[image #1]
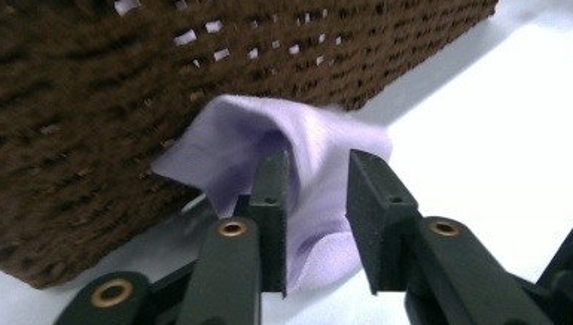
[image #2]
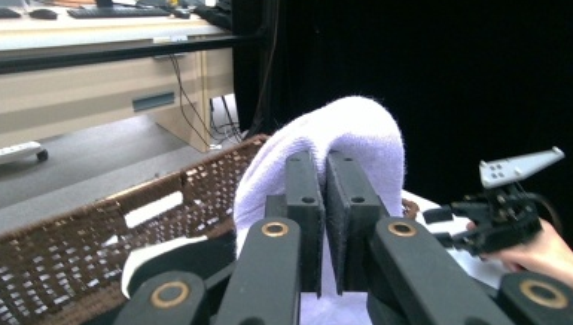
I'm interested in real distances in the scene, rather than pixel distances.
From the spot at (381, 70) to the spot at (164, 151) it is 1325mm.
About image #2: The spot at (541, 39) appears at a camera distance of 917mm.
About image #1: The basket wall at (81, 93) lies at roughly 90mm from the camera.
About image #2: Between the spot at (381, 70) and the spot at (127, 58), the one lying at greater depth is the spot at (381, 70).
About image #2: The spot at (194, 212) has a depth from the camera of 455mm.
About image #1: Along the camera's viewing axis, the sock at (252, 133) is 104mm out.
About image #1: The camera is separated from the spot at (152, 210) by 146mm.
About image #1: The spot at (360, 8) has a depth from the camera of 148mm.
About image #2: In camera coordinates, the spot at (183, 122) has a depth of 1990mm.
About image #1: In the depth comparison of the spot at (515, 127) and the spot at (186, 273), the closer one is the spot at (186, 273).
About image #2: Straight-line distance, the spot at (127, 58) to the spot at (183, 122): 905mm.
